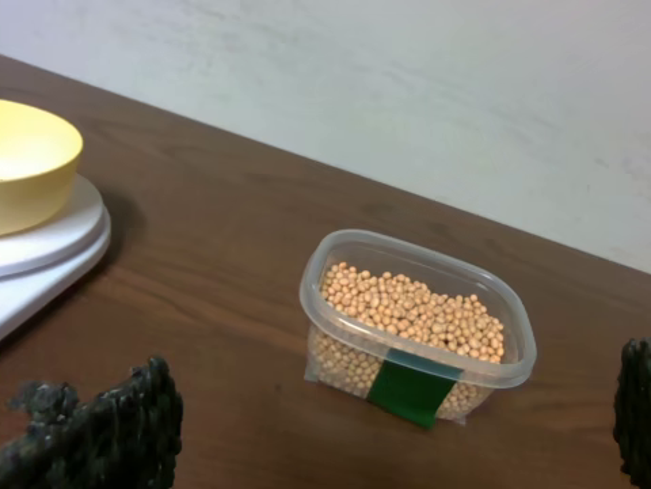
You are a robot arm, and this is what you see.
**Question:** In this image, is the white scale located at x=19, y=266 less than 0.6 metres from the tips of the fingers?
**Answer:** Yes

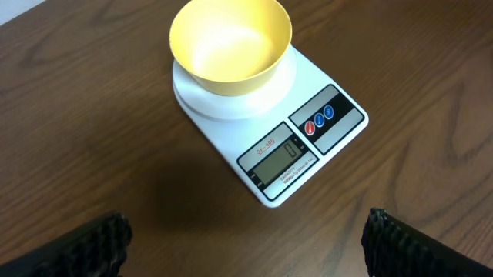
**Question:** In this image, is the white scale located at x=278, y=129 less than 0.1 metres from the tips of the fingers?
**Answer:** No

